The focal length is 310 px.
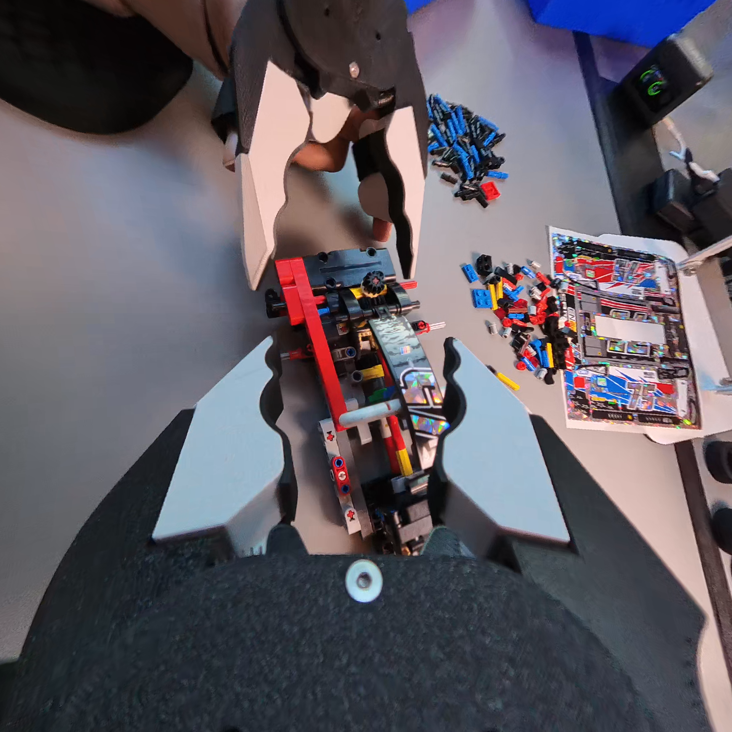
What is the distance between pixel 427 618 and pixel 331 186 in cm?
27.8

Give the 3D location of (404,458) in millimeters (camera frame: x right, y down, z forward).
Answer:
(25, 59, 195)

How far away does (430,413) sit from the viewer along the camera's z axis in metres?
0.158

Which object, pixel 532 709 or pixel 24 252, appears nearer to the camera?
pixel 532 709

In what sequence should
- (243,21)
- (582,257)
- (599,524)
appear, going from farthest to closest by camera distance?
(582,257), (243,21), (599,524)

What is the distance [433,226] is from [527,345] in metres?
0.135

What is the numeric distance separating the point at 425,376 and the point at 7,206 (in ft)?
0.859

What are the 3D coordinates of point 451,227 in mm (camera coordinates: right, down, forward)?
(79, -127, 280)

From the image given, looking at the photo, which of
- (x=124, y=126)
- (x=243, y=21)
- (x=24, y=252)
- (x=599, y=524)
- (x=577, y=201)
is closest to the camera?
(x=599, y=524)

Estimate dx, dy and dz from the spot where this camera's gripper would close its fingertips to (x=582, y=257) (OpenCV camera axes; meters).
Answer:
(0.225, -0.099, 0.167)

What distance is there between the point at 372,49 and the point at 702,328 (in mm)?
452

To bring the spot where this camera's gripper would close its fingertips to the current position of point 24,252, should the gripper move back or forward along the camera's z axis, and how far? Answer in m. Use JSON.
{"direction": "forward", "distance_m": 0.026}

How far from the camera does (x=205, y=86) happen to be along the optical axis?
0.234 meters

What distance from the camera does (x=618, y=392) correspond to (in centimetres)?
29.7

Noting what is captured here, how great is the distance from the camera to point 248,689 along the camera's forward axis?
0.129 feet

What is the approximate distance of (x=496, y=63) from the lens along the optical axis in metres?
0.349

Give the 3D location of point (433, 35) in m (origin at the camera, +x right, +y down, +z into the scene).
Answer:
(0.072, -0.351, 0.326)

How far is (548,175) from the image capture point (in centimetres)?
33.6

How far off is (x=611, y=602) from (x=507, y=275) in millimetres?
279

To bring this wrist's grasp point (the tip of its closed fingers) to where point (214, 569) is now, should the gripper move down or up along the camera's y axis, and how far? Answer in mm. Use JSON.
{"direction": "down", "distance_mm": 49}

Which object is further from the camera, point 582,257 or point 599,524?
point 582,257

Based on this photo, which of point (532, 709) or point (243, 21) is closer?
point (532, 709)

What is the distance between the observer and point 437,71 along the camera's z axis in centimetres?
31.7

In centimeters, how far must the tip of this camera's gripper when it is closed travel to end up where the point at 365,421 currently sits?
4.3

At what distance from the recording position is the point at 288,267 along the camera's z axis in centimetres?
17.6

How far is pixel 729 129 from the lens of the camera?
6.716 feet

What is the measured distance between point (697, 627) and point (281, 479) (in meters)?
0.412
